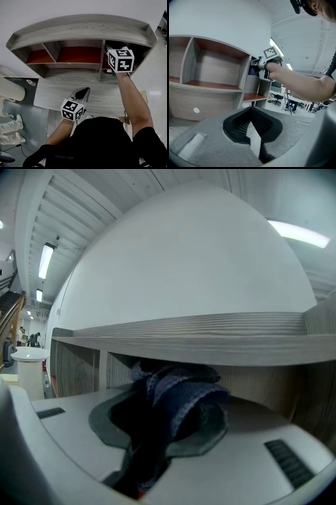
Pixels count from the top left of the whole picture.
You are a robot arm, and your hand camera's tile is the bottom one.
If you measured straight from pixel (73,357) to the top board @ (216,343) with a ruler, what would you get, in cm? About 39.2 cm
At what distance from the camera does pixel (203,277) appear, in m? About 0.190 m
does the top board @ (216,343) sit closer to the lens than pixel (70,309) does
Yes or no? Yes
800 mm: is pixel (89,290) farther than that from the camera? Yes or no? No
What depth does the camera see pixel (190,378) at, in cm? About 7.4 cm
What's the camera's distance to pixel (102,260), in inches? About 18.3 in
